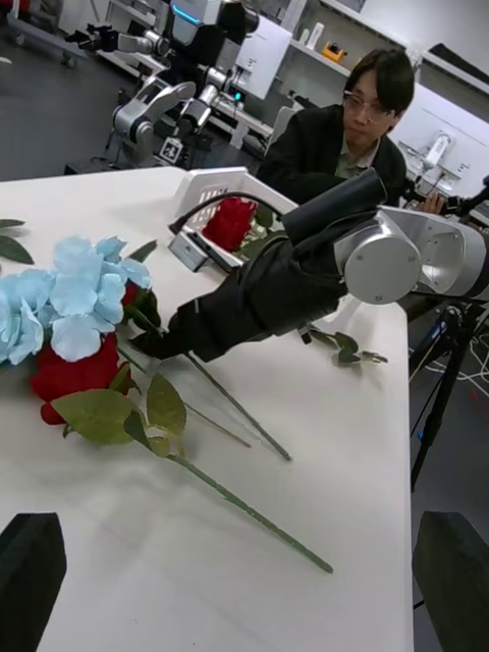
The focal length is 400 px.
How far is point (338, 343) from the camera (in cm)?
69.1
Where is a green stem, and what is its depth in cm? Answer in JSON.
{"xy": [239, 409], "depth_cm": 46.1}
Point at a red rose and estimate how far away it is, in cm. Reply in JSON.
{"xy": [53, 377], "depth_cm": 31.3}
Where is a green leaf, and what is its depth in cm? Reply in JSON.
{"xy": [163, 405], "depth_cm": 34.0}
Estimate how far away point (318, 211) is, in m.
0.374
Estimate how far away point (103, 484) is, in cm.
32.3
